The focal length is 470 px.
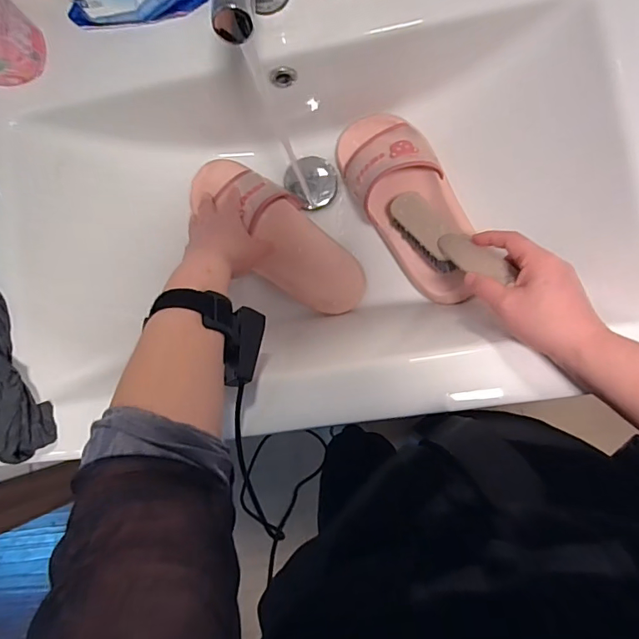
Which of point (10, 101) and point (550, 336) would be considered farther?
point (10, 101)

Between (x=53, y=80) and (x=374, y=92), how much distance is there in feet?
1.259

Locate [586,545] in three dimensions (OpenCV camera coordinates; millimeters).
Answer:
(108, 91, 189)

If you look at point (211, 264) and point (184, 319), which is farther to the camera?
point (211, 264)

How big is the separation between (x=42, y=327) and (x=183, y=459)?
1.033 feet

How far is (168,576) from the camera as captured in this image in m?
0.221

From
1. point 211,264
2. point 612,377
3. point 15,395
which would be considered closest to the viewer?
point 612,377

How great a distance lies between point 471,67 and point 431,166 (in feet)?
0.412

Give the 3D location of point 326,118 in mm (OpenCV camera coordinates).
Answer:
(10, -271, 633)

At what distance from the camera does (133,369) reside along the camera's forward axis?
33.4cm

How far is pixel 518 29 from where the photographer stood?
0.495m

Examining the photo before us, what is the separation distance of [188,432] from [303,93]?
49.3cm

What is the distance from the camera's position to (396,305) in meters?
0.575

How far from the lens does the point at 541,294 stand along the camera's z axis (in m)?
0.371

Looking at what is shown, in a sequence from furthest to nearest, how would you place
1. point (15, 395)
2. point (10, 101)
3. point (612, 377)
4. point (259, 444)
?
point (259, 444)
point (10, 101)
point (15, 395)
point (612, 377)

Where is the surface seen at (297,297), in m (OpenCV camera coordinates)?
(-0.027, -0.027, 0.571)

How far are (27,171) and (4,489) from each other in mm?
420

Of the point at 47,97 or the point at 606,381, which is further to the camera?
the point at 47,97

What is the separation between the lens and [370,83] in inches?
23.94

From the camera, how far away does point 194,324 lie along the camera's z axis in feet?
1.189

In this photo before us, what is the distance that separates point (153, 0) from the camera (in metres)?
0.482

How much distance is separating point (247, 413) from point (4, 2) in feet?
1.540

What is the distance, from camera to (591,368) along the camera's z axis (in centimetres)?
34.8
